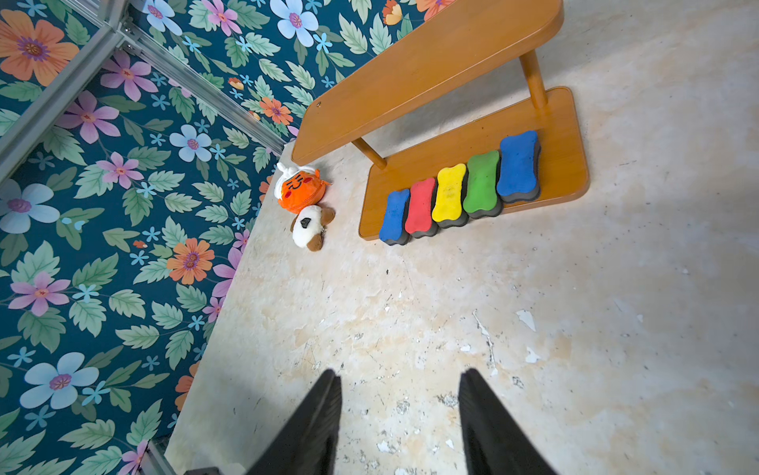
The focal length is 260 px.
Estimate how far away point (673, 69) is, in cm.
24.3
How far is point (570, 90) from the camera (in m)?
0.29
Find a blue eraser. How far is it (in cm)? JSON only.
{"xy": [518, 187], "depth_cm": 25.9}
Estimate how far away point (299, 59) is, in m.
0.58
